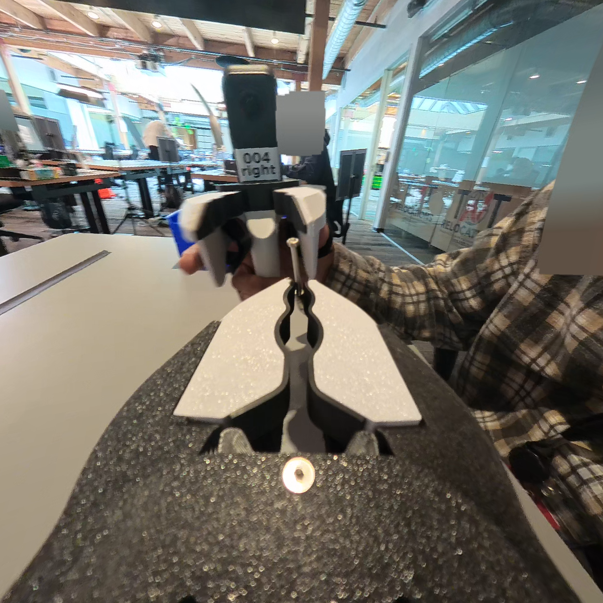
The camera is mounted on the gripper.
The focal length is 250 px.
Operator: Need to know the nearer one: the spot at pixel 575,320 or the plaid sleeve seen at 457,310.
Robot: The spot at pixel 575,320.
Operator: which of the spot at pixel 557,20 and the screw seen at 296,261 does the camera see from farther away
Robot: The spot at pixel 557,20.
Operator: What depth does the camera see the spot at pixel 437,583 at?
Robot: 3.8 cm.
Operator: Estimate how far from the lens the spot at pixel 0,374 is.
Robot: 26.2 cm.
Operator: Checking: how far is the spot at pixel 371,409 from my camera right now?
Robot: 6.6 cm.
